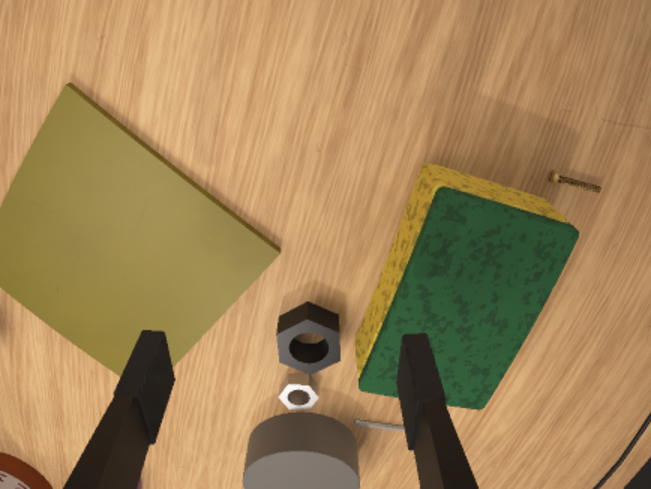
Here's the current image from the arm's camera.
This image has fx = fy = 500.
1. Not the pixel distance, the real one: how far is the cylinder seen at (302, 464) from the bolt seen at (558, 179)? Use inches. Digits only.
7
2. How far off is the sponge seen at (462, 282) from whoever took this picture? Use inches. Digits only.
7
3. Camera distance of the cylinder seen at (302, 464)? Use inches. Digits only.
9
4. Which of the bolt seen at (558, 179) and the nut seen at (308, 353) is the camera farther from?
nut
5. Camera distance of pixel (338, 251)? Use inches. Digits only.
8
6. Need depth of the tile seen at (116, 239) from the camera. Use inches. Digits only.
8
7. Depth of pixel (338, 407) from the viewer? Use inches. Digits only.
9
